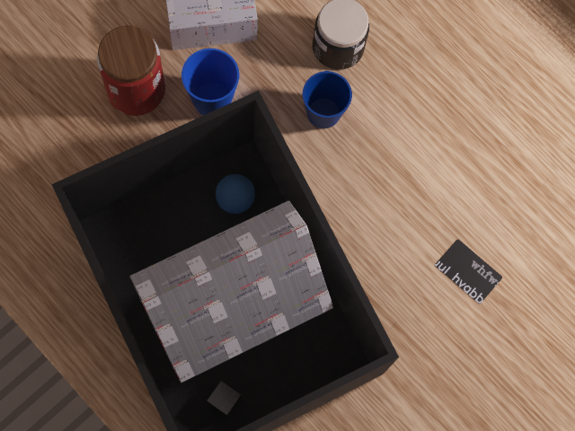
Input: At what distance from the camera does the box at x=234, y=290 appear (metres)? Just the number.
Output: 1.39
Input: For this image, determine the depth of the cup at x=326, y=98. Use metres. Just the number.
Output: 1.69
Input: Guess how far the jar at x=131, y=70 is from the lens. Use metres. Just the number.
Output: 1.55
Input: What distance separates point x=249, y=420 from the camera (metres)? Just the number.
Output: 1.56
